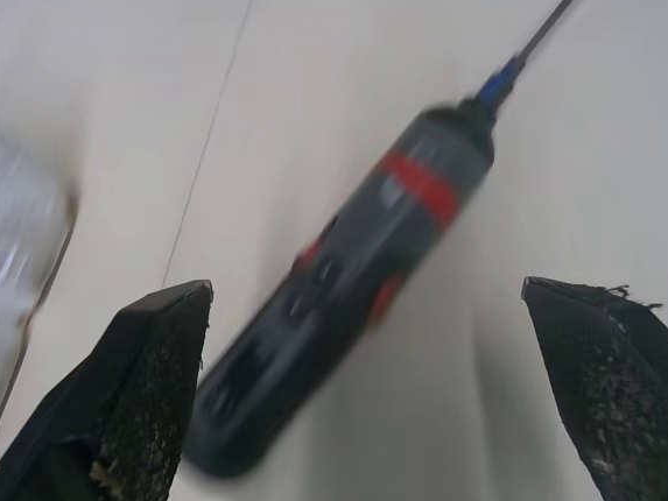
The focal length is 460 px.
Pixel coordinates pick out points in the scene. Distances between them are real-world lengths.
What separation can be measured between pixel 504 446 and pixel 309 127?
15.8cm

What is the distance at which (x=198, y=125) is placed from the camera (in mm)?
249

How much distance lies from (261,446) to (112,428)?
0.098 meters

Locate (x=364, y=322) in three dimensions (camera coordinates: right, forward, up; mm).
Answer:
(10, 154, -24)

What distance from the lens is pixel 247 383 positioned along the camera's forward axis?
0.143 meters

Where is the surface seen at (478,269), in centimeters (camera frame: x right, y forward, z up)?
(5.1, 16.4, -0.7)

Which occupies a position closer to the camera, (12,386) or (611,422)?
(611,422)

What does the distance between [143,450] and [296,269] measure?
9.6 cm

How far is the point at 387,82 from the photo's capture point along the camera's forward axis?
0.702 ft

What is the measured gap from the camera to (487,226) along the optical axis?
6.65 inches

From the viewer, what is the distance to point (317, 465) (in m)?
0.153

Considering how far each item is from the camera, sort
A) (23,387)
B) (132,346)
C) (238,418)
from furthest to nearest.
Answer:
(23,387)
(238,418)
(132,346)

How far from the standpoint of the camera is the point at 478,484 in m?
0.136

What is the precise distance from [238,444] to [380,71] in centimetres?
17.2

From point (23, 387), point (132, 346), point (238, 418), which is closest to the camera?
point (132, 346)

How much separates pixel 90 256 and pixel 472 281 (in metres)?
0.190

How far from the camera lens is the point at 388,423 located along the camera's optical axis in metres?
0.152

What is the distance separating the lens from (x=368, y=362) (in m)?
0.162

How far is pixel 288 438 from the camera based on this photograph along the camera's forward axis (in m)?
0.160

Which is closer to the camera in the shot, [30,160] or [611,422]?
[611,422]

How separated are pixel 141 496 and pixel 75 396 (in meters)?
0.018

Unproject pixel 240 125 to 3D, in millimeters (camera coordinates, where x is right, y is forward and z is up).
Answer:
(-48, 238, 65)

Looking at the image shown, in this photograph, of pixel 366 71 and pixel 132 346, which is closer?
pixel 132 346
